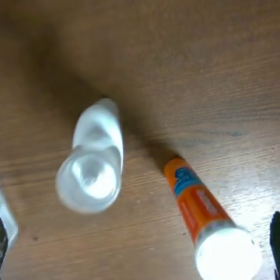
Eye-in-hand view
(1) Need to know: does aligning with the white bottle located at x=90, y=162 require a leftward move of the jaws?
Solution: Yes.
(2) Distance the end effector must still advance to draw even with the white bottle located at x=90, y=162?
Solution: 5.3 cm.
